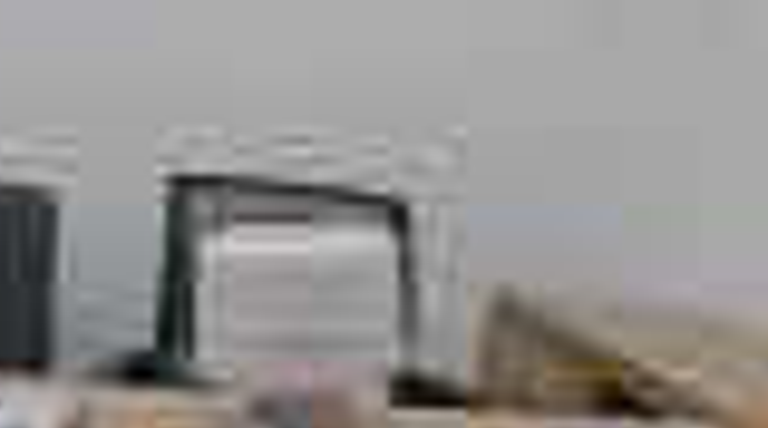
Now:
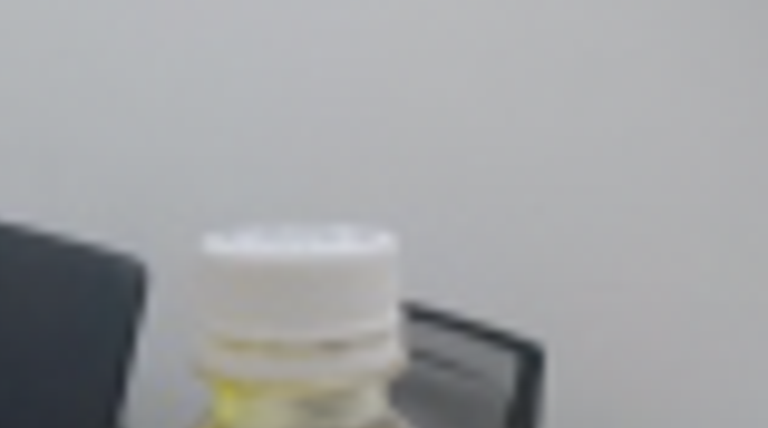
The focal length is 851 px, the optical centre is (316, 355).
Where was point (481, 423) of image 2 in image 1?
hidden
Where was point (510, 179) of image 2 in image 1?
[370, 66]
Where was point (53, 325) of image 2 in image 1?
out of view
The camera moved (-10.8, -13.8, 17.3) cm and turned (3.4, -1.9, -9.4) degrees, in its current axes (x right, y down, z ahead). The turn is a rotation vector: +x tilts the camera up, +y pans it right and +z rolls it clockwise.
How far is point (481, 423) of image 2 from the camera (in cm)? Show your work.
Same point in image 1: hidden, so can't triangulate
Estimated depth ≈ 119.8 cm
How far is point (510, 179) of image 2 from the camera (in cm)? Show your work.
Same point in image 1: (370, 66)
Lens distortion: too large to triangulate
Estimated depth ≈ 153.9 cm
